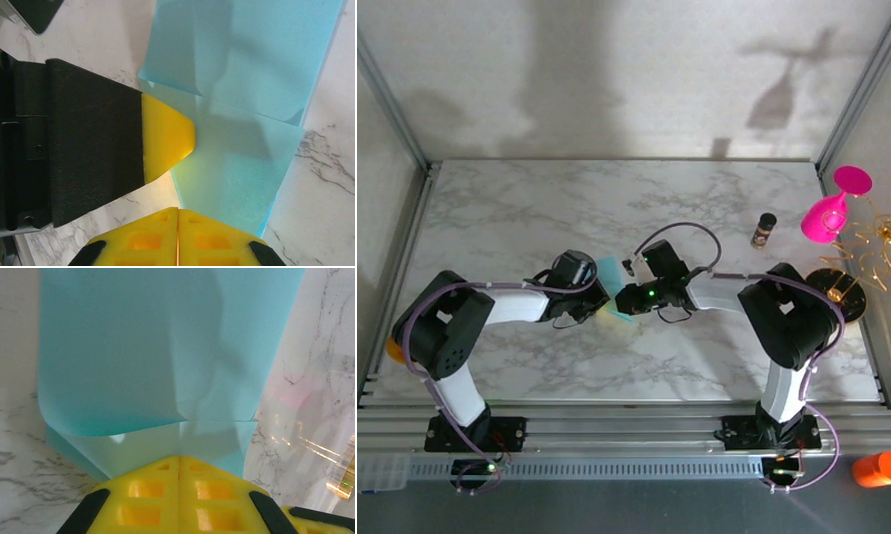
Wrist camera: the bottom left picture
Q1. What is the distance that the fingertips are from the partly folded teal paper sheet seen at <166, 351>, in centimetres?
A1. About 5.2 cm straight-line.

